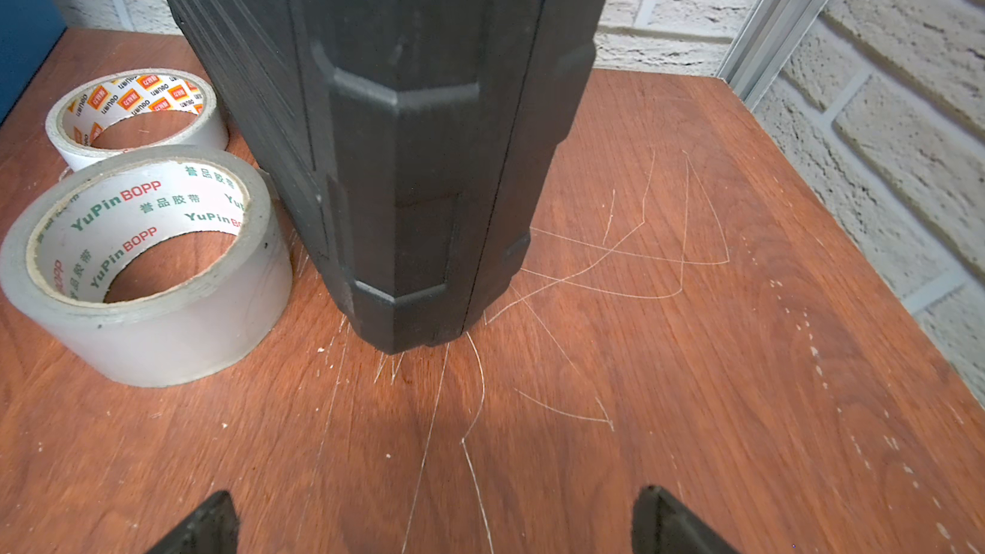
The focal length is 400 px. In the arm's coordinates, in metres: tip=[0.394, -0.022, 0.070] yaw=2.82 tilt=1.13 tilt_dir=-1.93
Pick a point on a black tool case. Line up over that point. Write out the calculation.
Black tool case: at (397, 53)
Spot straight below the gripper: (432, 551)
Error right in the picture ≈ -0.015 m
Error up in the picture ≈ 0.060 m
Picture right, in the arm's axes = (cos(yaw), sin(yaw)) = (cos(2.82), sin(2.82)) = (-0.949, 0.316)
Picture up, in the arm's axes = (-sin(yaw), cos(yaw)) = (-0.316, -0.949)
Move = error right × picture right + error up × picture up = -0.015 × (-0.949, 0.316) + 0.060 × (-0.316, -0.949) = (-0.005, -0.062) m
Goal = tip + move = (0.394, -0.022) + (-0.005, -0.062) = (0.389, -0.084) m
Length of the move = √((-0.005)² + (-0.062)²) = 0.062 m
Already lined up (within 0.02 m)? 0.062 ≥ 0.02, so no
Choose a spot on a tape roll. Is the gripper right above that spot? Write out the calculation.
Tape roll: at (153, 195)
Spot straight below the gripper: (432, 551)
Error right in the picture ≈ -0.138 m
Error up in the picture ≈ 0.131 m
Picture right, in the arm's axes = (cos(yaw), sin(yaw)) = (cos(2.82), sin(2.82)) = (-0.949, 0.316)
Picture up, in the arm's axes = (-sin(yaw), cos(yaw)) = (-0.316, -0.949)
Move = error right × picture right + error up × picture up = -0.138 × (-0.949, 0.316) + 0.131 × (-0.316, -0.949) = (0.090, -0.168) m
Goal = tip + move = (0.394, -0.022) + (0.090, -0.168) = (0.484, -0.190) m
Length of the move = √(0.090² + (-0.168)²) = 0.191 m
Lined up (within 0.02 m)? 0.191 ≥ 0.02, so no
